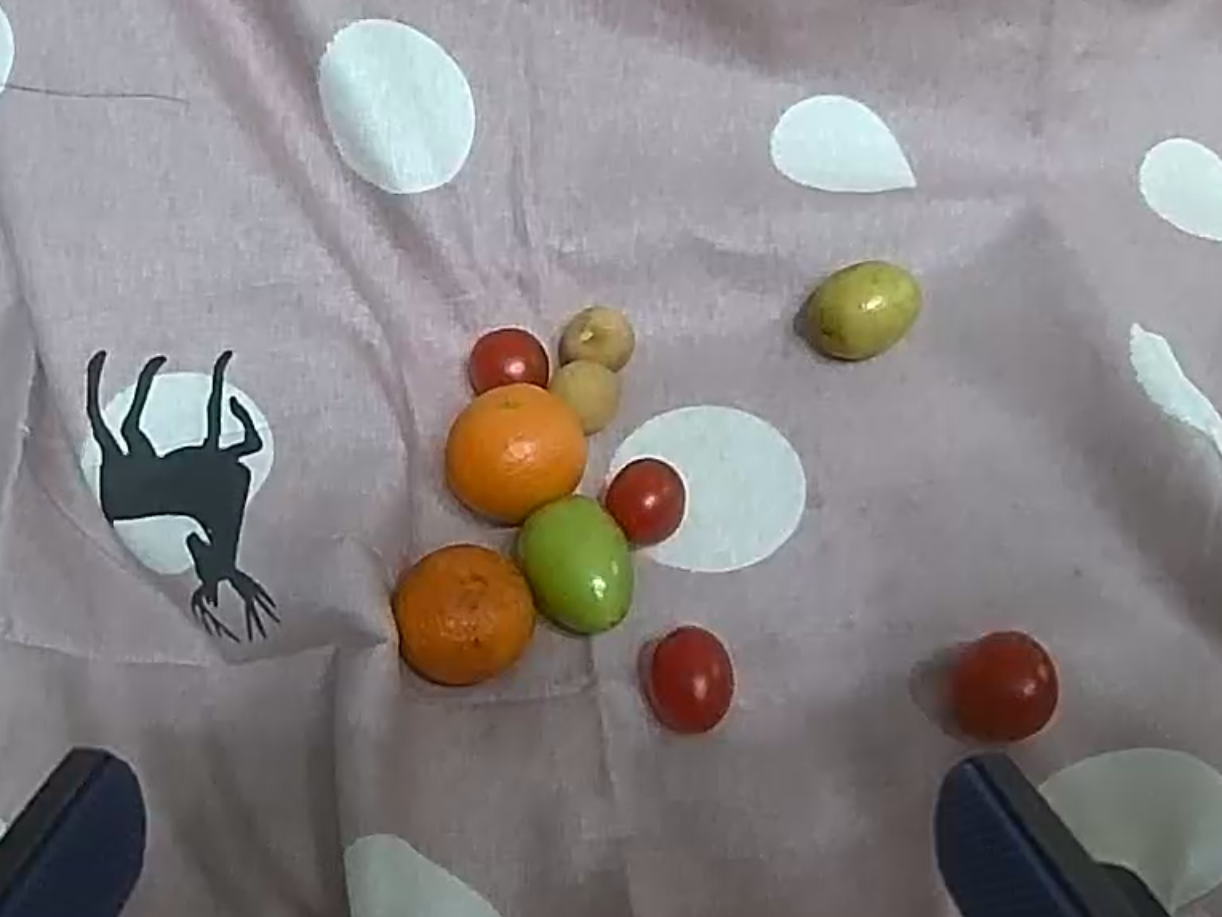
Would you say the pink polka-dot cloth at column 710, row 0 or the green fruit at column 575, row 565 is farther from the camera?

I think the pink polka-dot cloth.

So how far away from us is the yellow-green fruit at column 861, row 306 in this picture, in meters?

The yellow-green fruit at column 861, row 306 sits about 0.340 meters away.

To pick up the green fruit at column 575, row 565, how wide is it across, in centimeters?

Somewhere near 3.2 centimeters.

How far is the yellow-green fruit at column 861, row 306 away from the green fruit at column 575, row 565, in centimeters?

Roughly 14.9 centimeters in a straight line.

